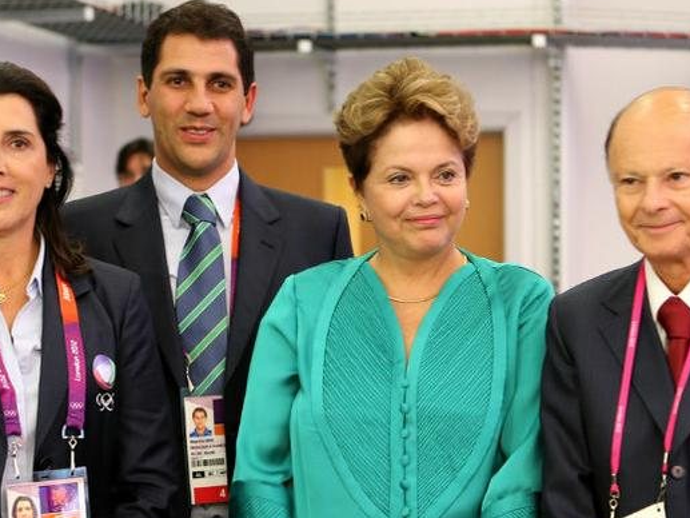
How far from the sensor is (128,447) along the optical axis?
8.55 ft

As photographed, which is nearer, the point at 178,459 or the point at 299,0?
the point at 178,459

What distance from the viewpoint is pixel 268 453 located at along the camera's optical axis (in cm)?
258

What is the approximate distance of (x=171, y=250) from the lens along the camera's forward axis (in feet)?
9.86

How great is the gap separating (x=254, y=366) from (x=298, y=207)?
0.67 meters

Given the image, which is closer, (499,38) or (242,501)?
(242,501)

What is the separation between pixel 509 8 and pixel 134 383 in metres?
4.93

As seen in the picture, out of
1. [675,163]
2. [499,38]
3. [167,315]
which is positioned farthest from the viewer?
[499,38]

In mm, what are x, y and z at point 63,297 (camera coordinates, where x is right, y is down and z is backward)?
(-594, 80, -2598)

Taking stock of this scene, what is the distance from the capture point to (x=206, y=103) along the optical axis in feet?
9.84

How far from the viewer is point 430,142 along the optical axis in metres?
2.53

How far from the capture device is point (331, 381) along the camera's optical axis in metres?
2.56

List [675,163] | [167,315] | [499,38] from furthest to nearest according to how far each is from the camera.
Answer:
[499,38]
[167,315]
[675,163]

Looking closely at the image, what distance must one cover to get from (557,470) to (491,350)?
0.30 m

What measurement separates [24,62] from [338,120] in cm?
435

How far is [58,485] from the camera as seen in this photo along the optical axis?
2.43 metres

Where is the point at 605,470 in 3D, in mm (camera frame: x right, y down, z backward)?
(493, 401, -2359)

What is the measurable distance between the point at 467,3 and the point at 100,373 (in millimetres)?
5057

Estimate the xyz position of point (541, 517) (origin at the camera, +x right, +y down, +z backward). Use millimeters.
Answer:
(389, 513, -2468)

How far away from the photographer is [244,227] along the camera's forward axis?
120 inches

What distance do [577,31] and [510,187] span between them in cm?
99

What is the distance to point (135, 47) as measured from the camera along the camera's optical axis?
7366 millimetres

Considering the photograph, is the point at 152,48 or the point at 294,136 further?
the point at 294,136
